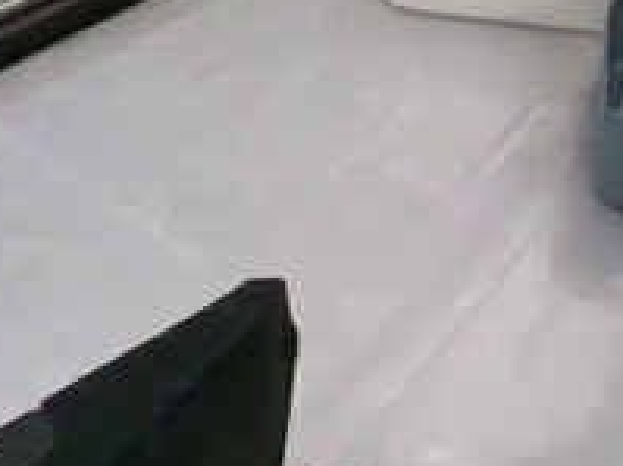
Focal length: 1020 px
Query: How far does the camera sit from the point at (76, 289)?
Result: 0.464 m
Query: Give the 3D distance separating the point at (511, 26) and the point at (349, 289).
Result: 0.263 m
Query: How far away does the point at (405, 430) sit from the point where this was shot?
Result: 0.432 m
